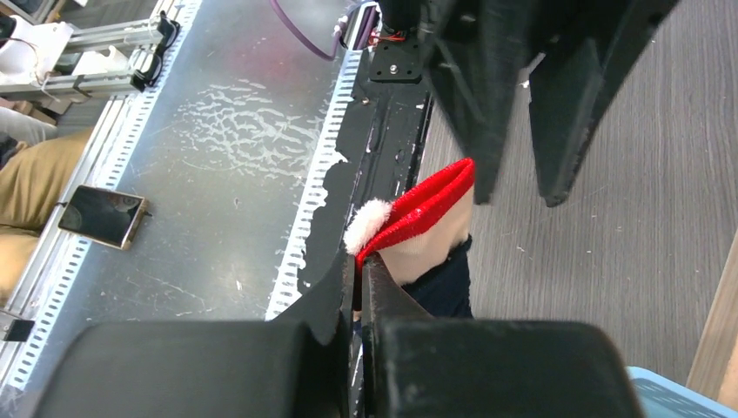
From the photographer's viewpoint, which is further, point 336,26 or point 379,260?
point 336,26

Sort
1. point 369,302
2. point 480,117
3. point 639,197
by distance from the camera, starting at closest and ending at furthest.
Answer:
point 369,302
point 480,117
point 639,197

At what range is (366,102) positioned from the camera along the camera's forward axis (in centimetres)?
47.7

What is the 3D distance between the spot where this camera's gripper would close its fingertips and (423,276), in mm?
32

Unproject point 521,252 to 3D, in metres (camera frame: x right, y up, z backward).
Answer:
(0.150, -0.037, -0.359)

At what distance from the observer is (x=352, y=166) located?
1.486ft

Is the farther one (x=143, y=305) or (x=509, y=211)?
(x=143, y=305)

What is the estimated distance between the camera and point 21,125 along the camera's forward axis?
0.969 m

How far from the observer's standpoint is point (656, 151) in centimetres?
35.0

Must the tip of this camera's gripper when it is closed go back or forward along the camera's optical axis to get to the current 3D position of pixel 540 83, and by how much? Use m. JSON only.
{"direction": "forward", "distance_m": 0.040}

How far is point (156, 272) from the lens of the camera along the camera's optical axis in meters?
0.499

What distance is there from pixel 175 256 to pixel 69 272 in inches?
7.90

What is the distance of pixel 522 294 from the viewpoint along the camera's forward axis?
346mm

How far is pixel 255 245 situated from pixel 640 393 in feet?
1.299

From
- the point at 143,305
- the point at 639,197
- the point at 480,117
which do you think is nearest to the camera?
the point at 480,117

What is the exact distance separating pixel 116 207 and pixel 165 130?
0.462ft

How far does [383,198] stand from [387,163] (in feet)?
0.144

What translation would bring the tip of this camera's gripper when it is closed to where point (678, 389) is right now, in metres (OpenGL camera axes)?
(0.190, -0.087, -0.072)

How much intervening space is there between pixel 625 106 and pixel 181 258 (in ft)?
1.780

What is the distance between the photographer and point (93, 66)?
0.720 m

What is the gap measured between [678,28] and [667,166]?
16.0 cm

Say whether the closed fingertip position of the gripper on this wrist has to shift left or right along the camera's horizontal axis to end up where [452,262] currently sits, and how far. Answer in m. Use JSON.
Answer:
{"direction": "right", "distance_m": 0.043}

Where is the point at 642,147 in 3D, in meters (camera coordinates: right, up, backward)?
(0.265, 0.063, -0.355)

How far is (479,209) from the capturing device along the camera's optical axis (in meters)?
0.388

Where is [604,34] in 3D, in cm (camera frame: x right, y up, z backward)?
(9.5, 7.1, -14.7)

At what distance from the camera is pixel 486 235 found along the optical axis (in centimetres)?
37.6

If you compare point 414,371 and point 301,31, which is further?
point 301,31
